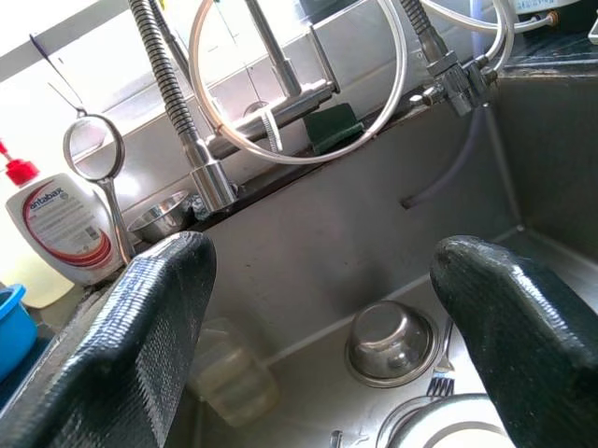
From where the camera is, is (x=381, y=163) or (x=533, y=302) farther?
(x=381, y=163)

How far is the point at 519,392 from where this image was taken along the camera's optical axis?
0.067 m

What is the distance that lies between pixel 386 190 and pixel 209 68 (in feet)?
0.834

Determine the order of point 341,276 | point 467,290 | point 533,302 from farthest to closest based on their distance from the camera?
point 341,276 → point 467,290 → point 533,302

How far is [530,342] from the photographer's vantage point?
63mm

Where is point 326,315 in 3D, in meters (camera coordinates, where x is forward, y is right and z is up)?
(0.523, 0.037, -0.128)

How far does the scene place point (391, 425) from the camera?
0.384 meters

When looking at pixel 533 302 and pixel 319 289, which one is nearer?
pixel 533 302

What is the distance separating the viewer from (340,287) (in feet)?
1.674

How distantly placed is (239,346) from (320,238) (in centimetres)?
16.5

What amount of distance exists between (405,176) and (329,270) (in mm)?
154

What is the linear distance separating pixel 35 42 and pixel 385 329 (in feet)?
1.715

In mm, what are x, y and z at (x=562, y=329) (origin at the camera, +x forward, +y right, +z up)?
(58, 41, -17)

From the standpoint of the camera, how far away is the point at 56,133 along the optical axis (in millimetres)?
453

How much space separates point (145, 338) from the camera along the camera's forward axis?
6.1 cm

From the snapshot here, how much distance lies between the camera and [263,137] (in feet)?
1.438

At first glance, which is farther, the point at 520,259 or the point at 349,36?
the point at 349,36

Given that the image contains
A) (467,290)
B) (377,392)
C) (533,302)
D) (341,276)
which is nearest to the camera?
(533,302)

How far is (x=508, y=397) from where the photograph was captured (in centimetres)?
7.1

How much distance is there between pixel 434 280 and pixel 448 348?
369mm

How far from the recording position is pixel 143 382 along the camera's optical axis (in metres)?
0.060

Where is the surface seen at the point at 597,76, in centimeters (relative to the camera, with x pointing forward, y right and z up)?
(29.5, 23.5, 11.7)

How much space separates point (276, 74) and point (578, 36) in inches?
11.83
